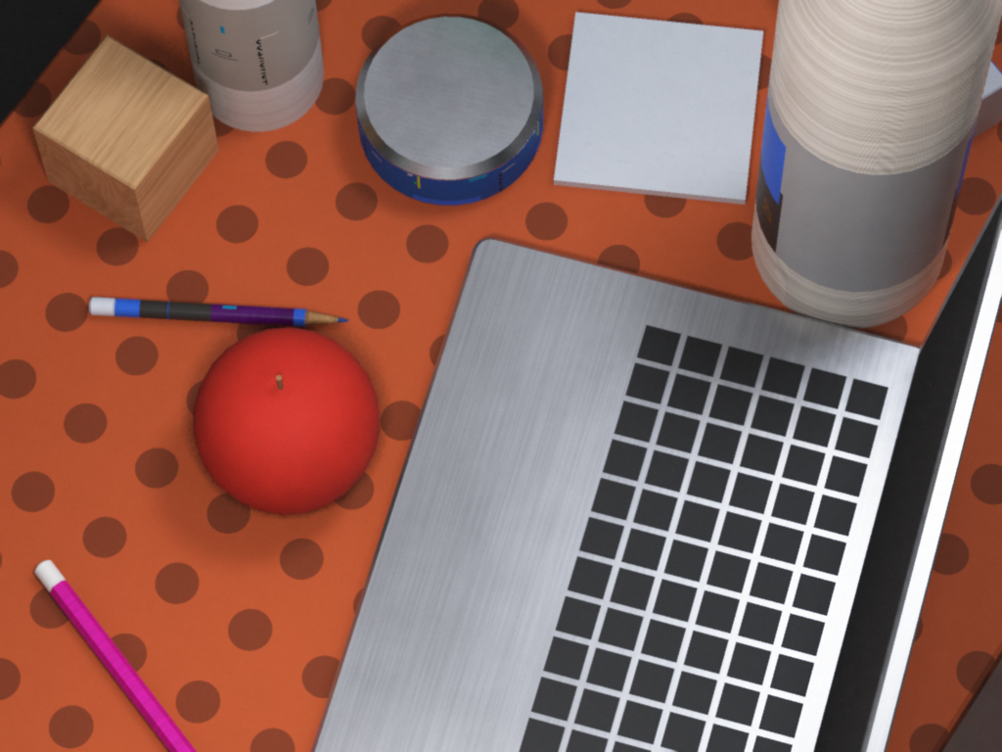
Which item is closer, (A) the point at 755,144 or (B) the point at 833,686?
(B) the point at 833,686

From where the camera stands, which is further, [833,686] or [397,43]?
[397,43]

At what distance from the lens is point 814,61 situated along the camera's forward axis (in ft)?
4.560

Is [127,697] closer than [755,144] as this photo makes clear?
Yes

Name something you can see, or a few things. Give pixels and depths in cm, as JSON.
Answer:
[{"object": "tile", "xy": [659, 108], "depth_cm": 163.4}, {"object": "can", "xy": [449, 109], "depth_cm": 160.1}]

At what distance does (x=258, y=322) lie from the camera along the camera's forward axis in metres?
1.594

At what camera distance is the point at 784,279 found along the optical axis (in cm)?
157.7

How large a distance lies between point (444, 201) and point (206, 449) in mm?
176

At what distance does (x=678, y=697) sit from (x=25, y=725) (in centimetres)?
28.1

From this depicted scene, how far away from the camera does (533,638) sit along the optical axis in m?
1.526

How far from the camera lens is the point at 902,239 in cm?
151.4

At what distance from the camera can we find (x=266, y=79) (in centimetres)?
159.2

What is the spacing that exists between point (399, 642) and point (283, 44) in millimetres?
270

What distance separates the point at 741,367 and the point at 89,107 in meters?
0.312

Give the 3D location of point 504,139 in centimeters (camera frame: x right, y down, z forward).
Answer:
(0.2, -10.6, 159.5)

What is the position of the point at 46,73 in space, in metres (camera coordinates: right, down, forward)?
(-0.212, -0.140, 1.651)

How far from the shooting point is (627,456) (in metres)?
1.557

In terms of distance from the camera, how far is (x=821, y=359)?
157.5 cm
